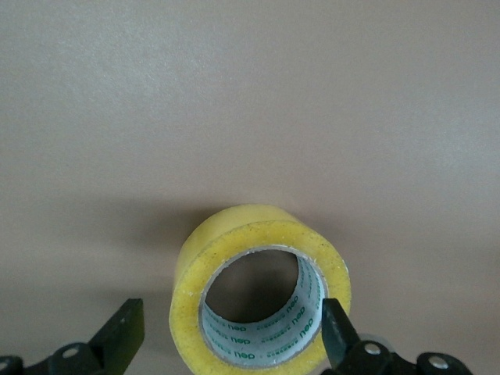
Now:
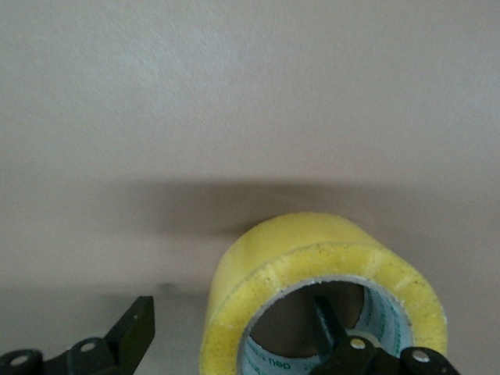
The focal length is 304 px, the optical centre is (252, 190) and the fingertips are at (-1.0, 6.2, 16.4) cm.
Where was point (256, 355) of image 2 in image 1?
[217, 323]
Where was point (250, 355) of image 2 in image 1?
[211, 321]
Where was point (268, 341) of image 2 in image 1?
[225, 309]
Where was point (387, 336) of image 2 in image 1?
[313, 290]
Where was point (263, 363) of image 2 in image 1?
[223, 328]
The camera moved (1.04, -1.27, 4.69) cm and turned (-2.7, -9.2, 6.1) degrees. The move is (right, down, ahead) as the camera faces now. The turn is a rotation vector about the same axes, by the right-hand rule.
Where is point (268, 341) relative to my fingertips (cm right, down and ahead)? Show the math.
Same point in image 1: (225, 309)
Lens distortion: small
With the camera's turn undone = (225, 309) rotated by (2.7, 9.2, -6.1) degrees = (286, 293)
Disparity in y = 293 - 341 = -48 px
Pixels from centre = 293 - 190 = 103 px
Depth = (focal length * move down - pixels from centre * move ahead) / disparity = (304 * (-1.27) - 103 * 4.69) / (-48) = (-386.08 - 483.07) / (-48) = -869.15 / (-48) = 18.1 cm
Right of the camera = (x - centre x) * depth / focal length = (268 - 252) * 18.1 / 304 = 1.0 cm
Down from the camera = (y - centre y) * depth / focal length = (341 - 190) * 18.1 / 304 = 9.0 cm
From the fingertips = (right, down, depth) - fingertips = (1.0, 9.0, 18.1) - (-1.0, 6.2, 16.4) = (2.0, 2.8, 1.7) cm
Between the fingers? no
